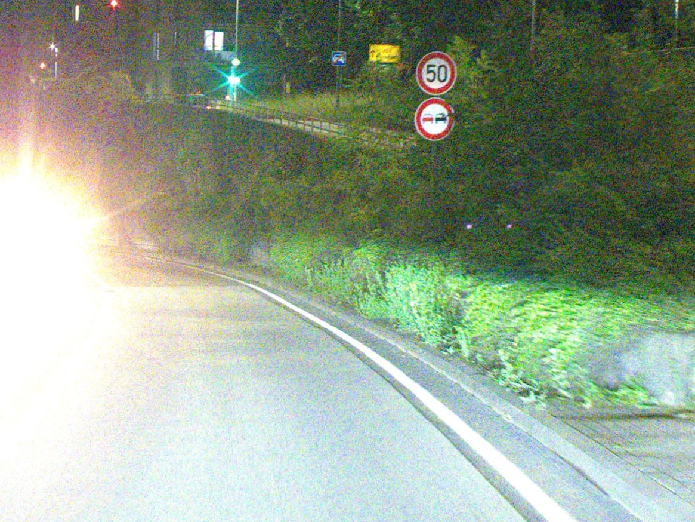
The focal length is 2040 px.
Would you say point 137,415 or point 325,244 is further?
point 325,244

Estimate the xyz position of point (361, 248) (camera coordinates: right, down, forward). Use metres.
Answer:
(0.26, -0.24, 37.42)

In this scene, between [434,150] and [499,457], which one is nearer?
[499,457]

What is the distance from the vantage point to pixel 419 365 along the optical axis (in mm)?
20318

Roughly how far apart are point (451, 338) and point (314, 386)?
3760 mm

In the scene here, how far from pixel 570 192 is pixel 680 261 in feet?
7.92

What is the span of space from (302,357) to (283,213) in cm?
3142

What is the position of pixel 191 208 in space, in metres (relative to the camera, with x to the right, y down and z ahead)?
(-5.33, -1.78, 69.83)

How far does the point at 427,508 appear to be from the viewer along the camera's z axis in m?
10.6

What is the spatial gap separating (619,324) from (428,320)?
8.66m

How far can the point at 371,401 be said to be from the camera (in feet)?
54.7

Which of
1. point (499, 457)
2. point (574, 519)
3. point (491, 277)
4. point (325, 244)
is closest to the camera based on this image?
point (574, 519)

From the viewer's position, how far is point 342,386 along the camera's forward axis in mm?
17991

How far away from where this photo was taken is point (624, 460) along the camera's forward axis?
11.5m

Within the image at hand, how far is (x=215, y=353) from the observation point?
2204cm

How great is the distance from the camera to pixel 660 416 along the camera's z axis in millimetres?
14099

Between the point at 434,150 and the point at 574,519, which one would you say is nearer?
the point at 574,519

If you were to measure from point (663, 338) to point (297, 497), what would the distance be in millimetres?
4639

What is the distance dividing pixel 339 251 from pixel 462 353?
19.1 meters

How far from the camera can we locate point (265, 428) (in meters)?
14.4

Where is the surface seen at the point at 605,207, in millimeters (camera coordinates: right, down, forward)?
(2193, -454, 17456)

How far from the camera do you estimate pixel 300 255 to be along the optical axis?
43836 millimetres

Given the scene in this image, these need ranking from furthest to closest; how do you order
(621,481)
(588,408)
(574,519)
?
(588,408), (621,481), (574,519)
